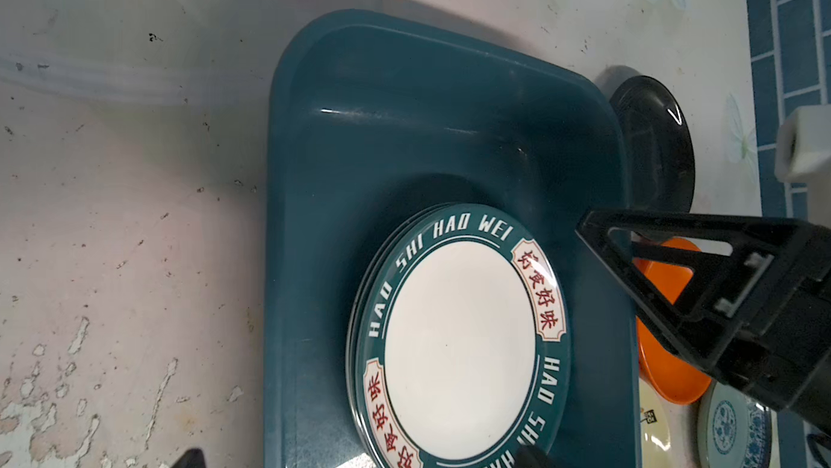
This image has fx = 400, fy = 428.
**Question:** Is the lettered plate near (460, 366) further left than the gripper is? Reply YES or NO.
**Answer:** NO

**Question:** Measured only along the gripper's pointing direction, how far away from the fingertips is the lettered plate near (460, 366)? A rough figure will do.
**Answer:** 138 millimeters

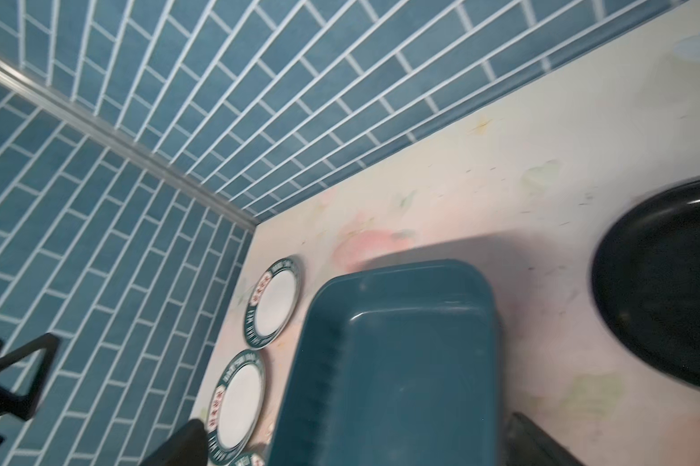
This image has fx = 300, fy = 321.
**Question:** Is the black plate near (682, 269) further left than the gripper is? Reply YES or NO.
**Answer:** NO

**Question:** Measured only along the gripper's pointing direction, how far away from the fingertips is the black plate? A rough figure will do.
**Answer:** 136 millimeters

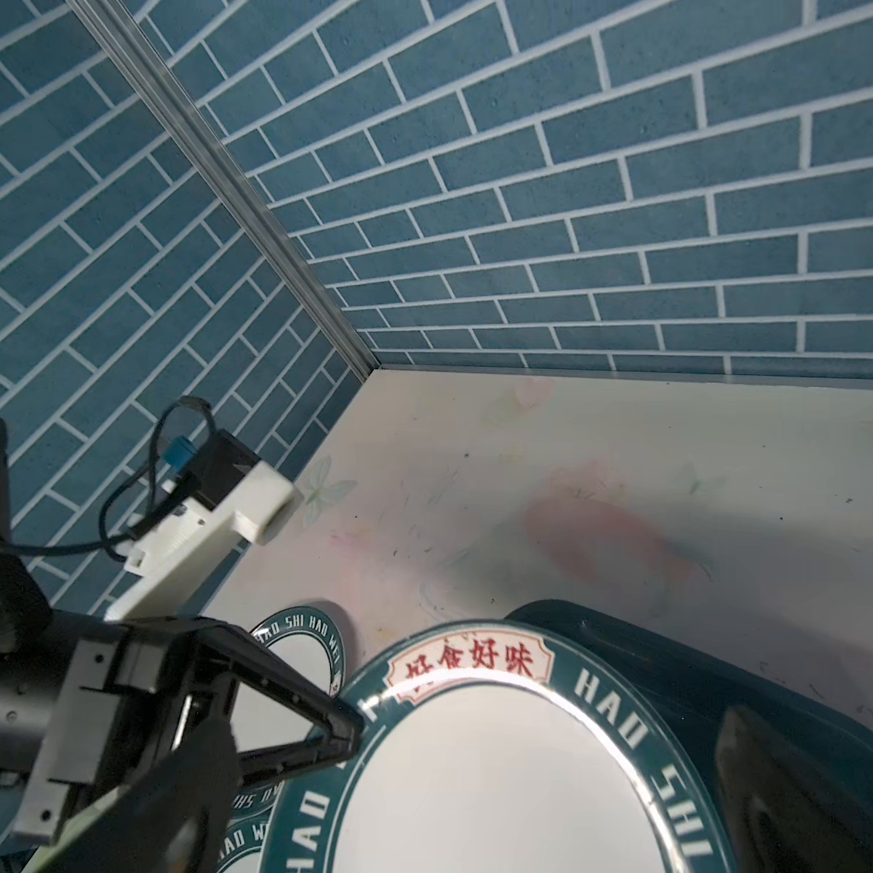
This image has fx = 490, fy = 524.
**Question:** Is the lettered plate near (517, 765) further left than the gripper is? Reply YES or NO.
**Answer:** NO

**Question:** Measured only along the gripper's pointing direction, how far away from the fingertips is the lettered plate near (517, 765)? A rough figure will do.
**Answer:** 64 millimeters

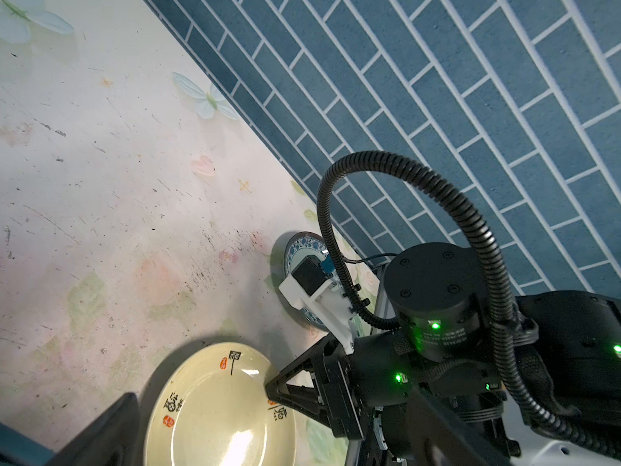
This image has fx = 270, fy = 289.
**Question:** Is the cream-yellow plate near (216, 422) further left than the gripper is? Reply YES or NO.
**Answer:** YES

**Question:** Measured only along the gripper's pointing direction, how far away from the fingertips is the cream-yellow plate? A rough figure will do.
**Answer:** 105 millimeters

